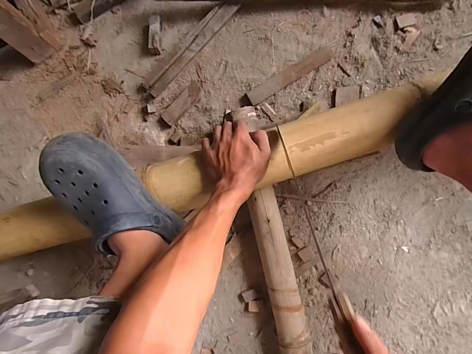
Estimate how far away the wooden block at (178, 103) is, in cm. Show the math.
Edges: (200, 85), (164, 122)
True size: about 11.2 cm
Apparent size = sqrt((200 - 164)^2 + (122 - 85)^2) = 52 px
Focal length: about 280 px
Depth = focal length * true size / apparent size = 280 * 11.2 / 52 = 60.3 cm
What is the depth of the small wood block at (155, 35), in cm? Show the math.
Edges: (155, 14), (154, 55)
True size: about 9.1 cm
Apparent size = sqrt((155 - 154)^2 + (55 - 14)^2) = 41 px
Depth = focal length * true size / apparent size = 280 * 9.1 / 41 = 62.1 cm
